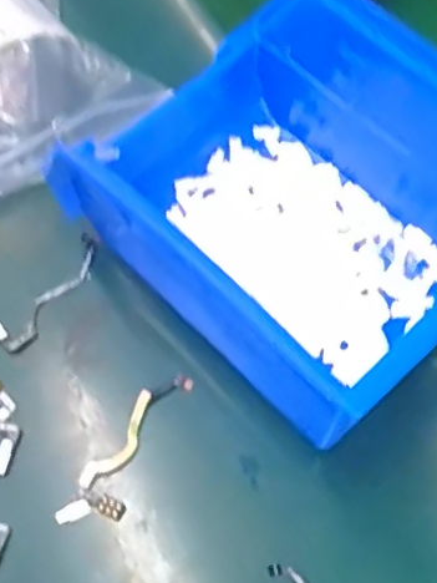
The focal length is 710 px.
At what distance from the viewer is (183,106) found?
0.27m

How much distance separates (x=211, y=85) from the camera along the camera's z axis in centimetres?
27.2

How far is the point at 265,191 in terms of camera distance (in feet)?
0.93

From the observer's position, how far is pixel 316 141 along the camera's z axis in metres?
0.29

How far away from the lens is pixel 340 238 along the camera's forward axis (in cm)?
27.4

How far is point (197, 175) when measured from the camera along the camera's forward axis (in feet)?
0.93

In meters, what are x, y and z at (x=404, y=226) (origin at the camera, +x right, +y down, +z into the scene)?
(0.071, -0.024, 0.273)

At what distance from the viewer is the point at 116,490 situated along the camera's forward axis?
9.10 inches

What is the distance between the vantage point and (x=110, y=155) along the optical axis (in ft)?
0.85

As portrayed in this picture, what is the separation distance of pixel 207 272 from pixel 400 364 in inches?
3.04

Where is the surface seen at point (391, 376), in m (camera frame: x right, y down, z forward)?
(0.060, 0.030, 0.243)

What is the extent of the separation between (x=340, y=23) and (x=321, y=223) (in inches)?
2.77

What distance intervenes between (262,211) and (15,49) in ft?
0.43

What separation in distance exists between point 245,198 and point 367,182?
0.158 feet

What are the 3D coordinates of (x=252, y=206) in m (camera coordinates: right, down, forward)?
(0.013, -0.033, 0.280)

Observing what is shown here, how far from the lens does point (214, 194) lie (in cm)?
28.2

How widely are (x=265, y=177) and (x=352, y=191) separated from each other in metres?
0.04

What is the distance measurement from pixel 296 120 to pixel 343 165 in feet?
0.10
